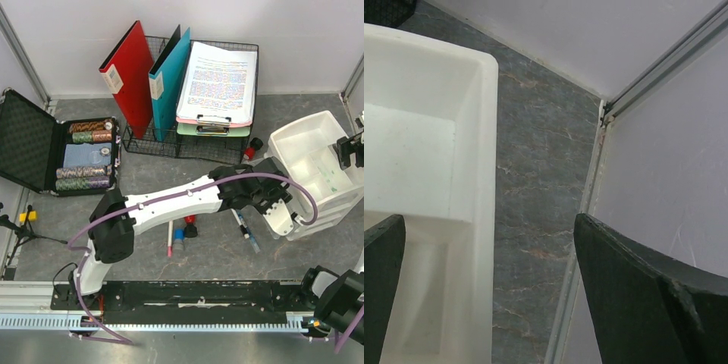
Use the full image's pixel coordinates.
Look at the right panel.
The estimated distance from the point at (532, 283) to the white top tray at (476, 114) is 11.8 inches.
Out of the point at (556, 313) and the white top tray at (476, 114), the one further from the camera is the point at (556, 313).
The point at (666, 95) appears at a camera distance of 21.0 inches.
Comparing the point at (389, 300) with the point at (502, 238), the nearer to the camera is the point at (389, 300).
